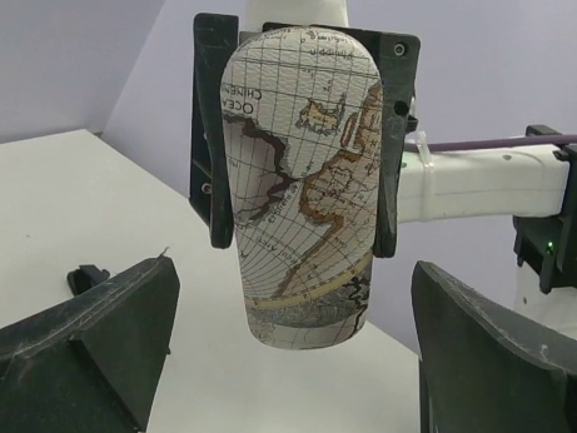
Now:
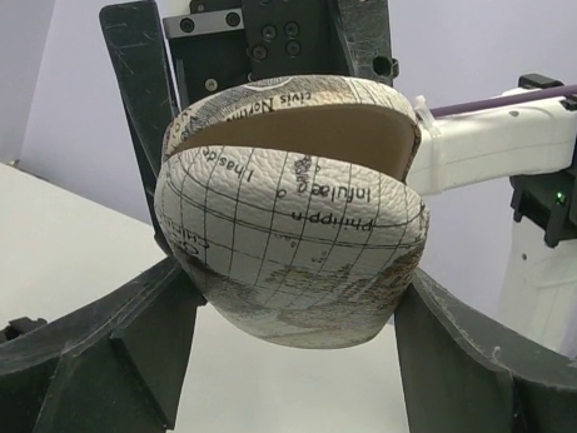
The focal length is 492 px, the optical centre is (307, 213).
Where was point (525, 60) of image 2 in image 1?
out of view
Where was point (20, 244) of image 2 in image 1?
[95, 203]
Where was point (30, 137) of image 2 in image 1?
[114, 113]
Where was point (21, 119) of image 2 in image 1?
[111, 95]
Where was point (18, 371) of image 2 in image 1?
on the gripper
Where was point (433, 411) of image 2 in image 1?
on the gripper
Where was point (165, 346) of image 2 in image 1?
on the gripper
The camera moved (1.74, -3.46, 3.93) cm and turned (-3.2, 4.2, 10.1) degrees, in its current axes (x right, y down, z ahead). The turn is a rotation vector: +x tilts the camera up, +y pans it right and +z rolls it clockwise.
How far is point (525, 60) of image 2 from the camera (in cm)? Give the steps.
Same point in image 1: out of view, so can't triangulate
Depth ≈ 69.6 cm
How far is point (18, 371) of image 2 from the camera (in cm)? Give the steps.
Same point in image 1: it moves with the camera, so can't triangulate
Depth ≈ 6.3 cm
